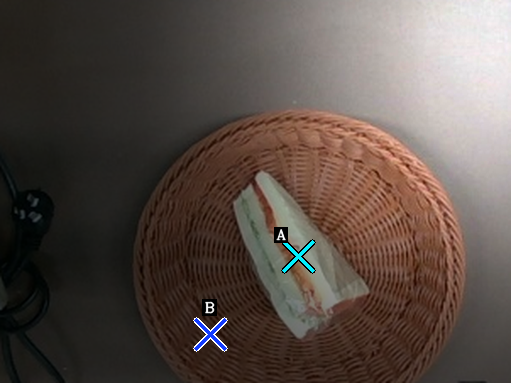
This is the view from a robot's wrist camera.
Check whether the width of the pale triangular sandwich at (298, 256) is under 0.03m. No
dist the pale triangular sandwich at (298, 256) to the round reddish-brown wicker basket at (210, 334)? About 0.162m
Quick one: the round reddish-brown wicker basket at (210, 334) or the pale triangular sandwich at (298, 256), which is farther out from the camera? The round reddish-brown wicker basket
